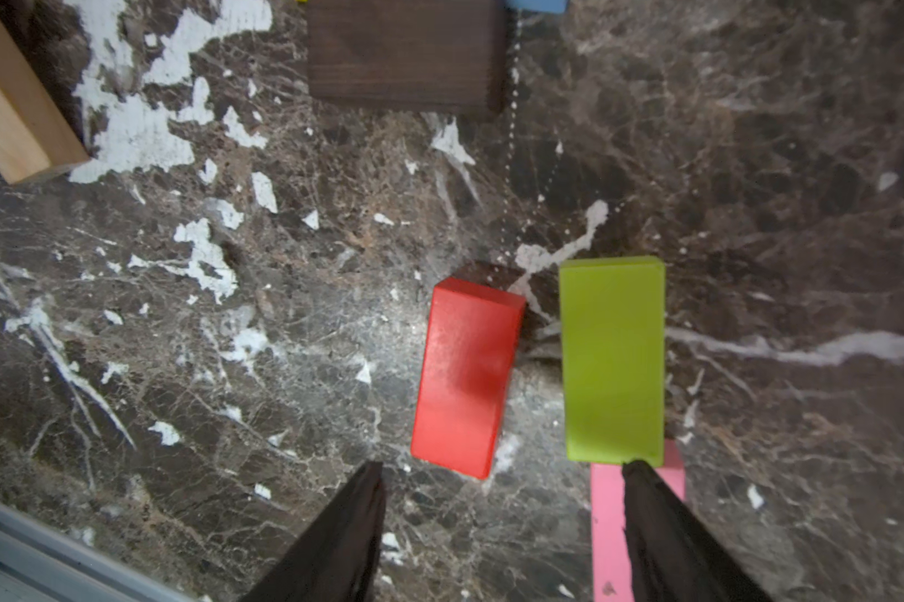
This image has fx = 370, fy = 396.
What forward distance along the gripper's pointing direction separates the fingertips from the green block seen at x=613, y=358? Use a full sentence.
Ignoring sideways offset, the green block seen at x=613, y=358 is ahead of the fingertips along the tool axis by 2.7 centimetres.
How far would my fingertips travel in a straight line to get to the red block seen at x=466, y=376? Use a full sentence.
The gap from the gripper tips to the red block seen at x=466, y=376 is around 3.5 centimetres.
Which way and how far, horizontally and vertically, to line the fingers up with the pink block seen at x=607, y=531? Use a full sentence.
In the wrist camera view, aligning the jaws with the pink block seen at x=607, y=531 takes a move of 3.5 centimetres right and 4.1 centimetres down.
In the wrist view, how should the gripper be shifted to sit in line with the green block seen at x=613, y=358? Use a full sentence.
The planar move that aligns the end effector with the green block seen at x=613, y=358 is 3.3 centimetres right and 1.6 centimetres up.
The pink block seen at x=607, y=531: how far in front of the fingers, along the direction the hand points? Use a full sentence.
For the fingertips to be even with the pink block seen at x=607, y=531, the arm must advance 1.3 centimetres.
